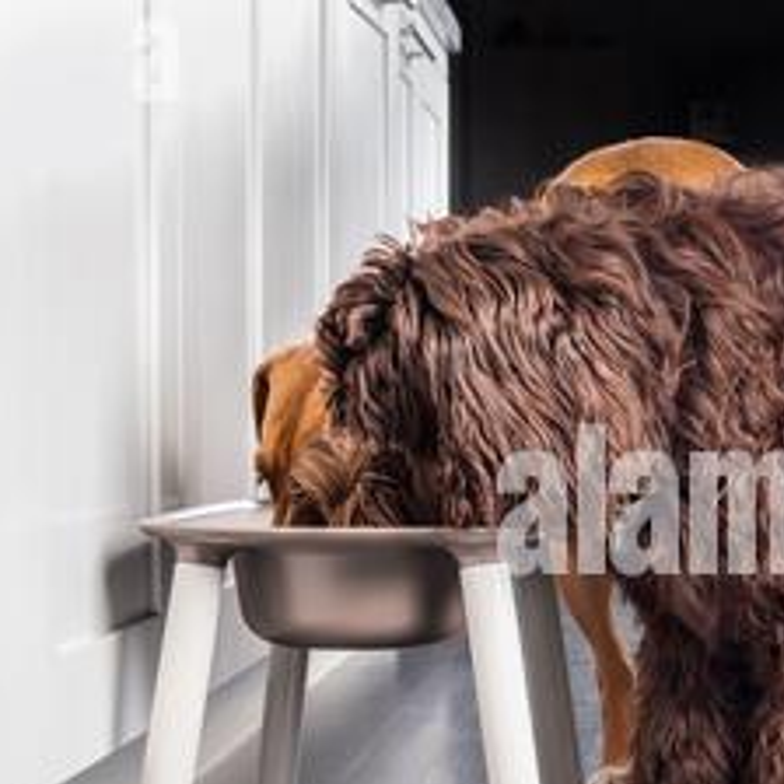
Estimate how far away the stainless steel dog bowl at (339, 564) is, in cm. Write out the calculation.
Edge pixels: (150, 518), (494, 562)
Real size ~ 29.7 cm
Size in the image = sqrt((494 - 150)**2 + (562 - 518)**2) = 347 px
Focal length ~ 1950 px
Depth = focal length * real size / size in the image = 1950 * 29.7 / 347 = 166.9 cm
